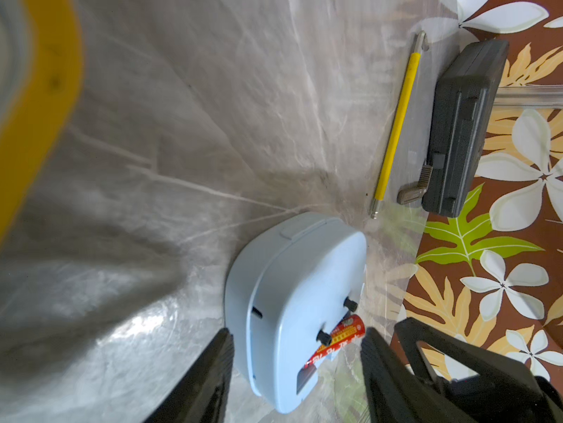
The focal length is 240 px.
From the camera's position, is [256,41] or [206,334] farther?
[206,334]

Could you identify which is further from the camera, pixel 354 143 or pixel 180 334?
pixel 354 143

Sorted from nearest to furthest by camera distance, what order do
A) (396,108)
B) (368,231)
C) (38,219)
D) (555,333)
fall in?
(38,219) → (396,108) → (368,231) → (555,333)

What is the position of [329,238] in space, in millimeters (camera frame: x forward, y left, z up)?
(126, -26, -14)

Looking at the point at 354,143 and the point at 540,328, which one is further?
the point at 540,328

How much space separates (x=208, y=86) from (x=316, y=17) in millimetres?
77

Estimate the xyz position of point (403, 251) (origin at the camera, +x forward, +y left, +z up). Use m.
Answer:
(0.430, -0.230, -0.070)

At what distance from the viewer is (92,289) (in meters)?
0.08

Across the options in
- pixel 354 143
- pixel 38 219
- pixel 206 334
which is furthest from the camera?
pixel 354 143

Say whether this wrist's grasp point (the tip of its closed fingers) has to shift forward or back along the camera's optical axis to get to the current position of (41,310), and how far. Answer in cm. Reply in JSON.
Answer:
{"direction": "back", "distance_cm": 2.1}

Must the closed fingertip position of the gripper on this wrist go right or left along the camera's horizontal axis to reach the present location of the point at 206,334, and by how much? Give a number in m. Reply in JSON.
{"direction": "left", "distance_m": 0.044}

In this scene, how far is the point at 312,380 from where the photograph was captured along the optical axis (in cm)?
14.7

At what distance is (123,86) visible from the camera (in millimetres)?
74

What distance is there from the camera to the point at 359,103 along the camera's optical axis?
18.0cm

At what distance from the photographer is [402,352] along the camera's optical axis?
1.957ft

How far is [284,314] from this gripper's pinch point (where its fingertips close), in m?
0.01

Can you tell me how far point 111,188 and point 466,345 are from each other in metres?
0.20

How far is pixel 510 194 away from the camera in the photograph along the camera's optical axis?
0.50m

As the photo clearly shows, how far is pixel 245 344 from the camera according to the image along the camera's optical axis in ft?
0.37

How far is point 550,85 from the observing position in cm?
45.3

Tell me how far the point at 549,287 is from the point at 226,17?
0.70 metres

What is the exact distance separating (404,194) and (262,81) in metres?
0.27

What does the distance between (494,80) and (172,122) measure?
420mm

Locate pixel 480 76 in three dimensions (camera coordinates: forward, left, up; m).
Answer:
(0.290, -0.261, 0.165)

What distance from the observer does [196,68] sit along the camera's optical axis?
8.8cm

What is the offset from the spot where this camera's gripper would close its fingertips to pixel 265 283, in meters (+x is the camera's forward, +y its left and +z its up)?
(0.013, 0.013, 0.019)
